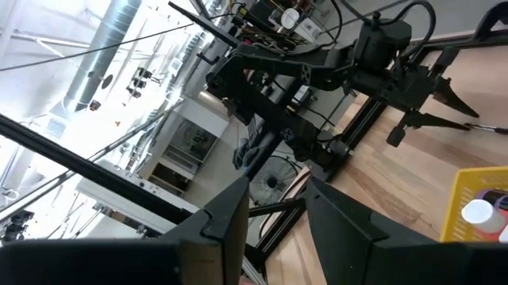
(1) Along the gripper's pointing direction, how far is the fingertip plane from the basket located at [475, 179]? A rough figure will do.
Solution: About 19 centimeters.
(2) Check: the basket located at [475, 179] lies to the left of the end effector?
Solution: Nope.
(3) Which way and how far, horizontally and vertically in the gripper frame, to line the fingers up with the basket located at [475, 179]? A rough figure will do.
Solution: Right: 27 centimeters, down: 10 centimeters.
